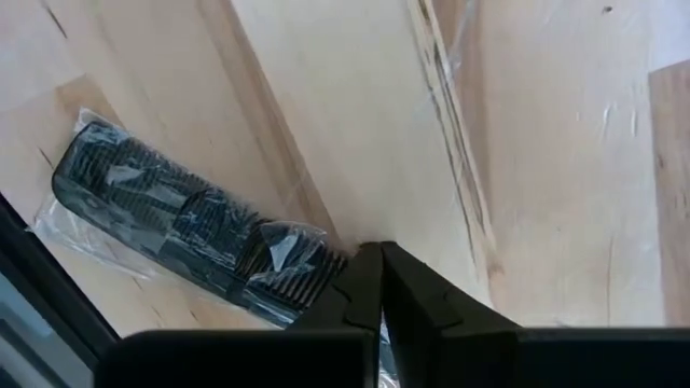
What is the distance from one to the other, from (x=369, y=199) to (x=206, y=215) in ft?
0.147

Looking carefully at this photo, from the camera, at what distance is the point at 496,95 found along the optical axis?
0.266ft

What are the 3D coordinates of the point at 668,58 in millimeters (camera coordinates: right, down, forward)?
(69, -30, 76)

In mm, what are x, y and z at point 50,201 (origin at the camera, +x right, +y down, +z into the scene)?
(-87, 2, 100)

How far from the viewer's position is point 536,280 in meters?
0.099

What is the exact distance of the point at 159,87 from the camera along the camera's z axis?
8.5 cm

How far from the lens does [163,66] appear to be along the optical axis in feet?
0.273

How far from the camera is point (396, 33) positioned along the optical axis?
0.254 feet

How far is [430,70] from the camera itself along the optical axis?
0.080m

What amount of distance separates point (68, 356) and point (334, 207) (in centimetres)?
11.5

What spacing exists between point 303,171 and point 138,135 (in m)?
0.044

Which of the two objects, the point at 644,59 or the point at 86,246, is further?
the point at 86,246

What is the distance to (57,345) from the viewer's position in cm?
12.2

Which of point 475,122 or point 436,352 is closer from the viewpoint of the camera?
point 436,352

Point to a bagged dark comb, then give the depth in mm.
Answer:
(189, 232), 97 mm

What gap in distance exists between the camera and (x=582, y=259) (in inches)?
3.77

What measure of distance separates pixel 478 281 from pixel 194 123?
89mm

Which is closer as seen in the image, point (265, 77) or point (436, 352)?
point (436, 352)
